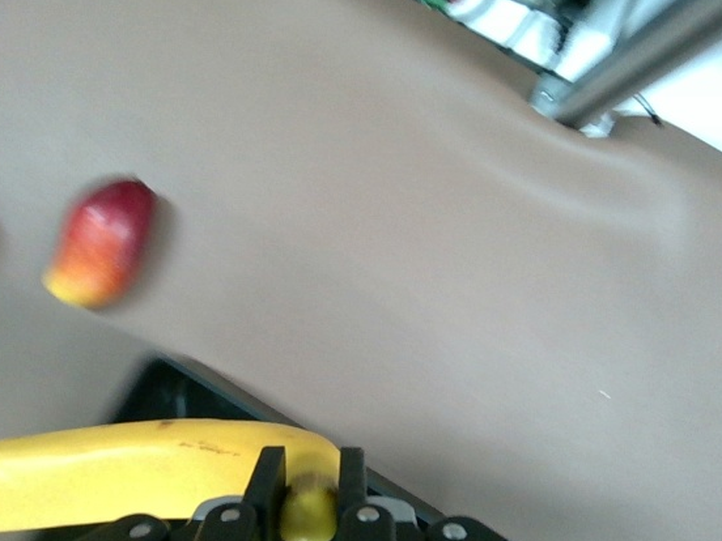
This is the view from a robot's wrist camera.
the on-screen vertical direction for getting the elongated red fruit at 93,271 to the yellow banana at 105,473 is down
the depth move for the elongated red fruit at 93,271 to reach the yellow banana, relative to the camera, is closer
